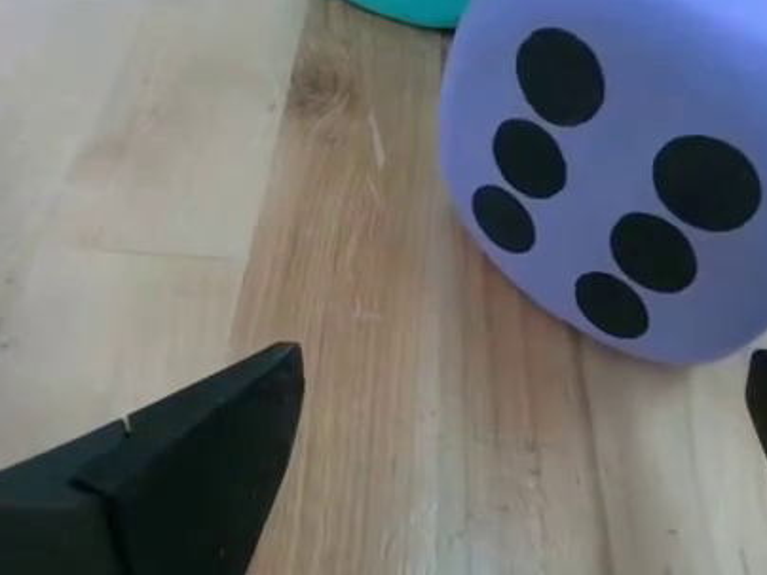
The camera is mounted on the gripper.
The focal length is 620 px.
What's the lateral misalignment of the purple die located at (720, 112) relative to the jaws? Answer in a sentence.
Measured left/right from the fingertips, the purple die located at (720, 112) sits 2.5 cm right.
